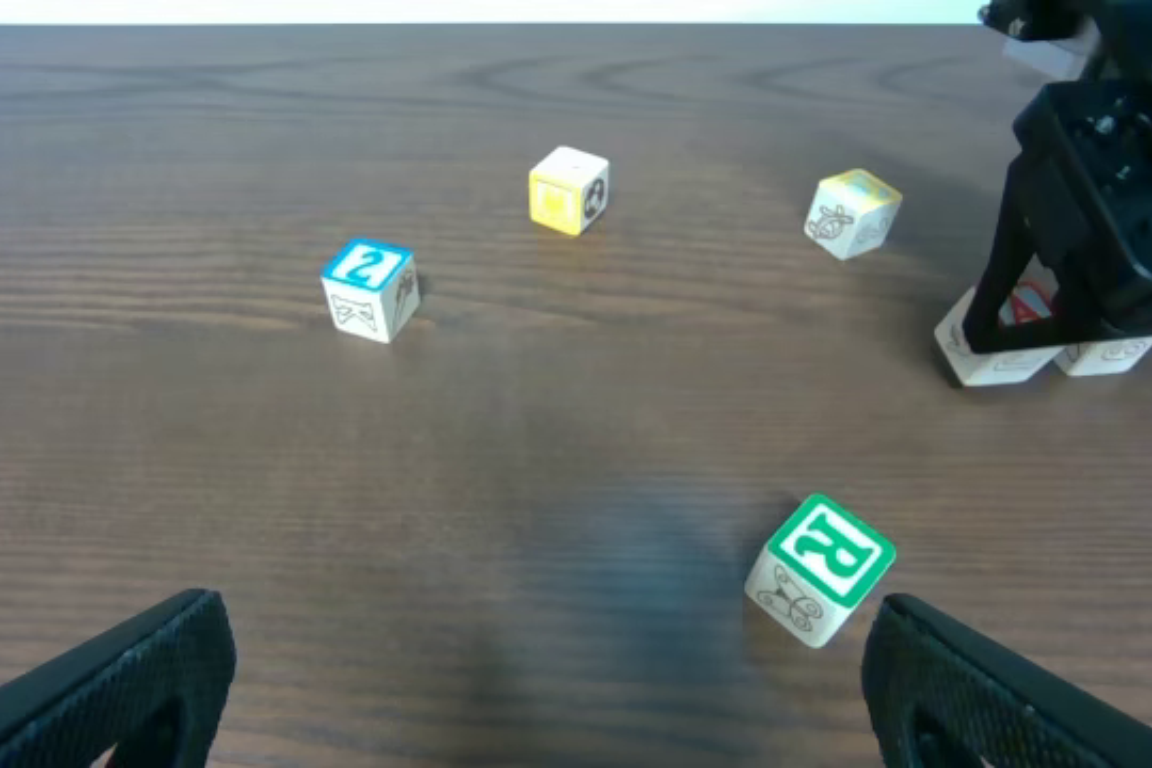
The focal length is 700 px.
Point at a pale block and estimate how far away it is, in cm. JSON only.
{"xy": [370, 276], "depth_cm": 28.7}
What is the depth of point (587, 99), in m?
0.461
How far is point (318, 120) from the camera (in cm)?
43.8
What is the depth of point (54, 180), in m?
0.390
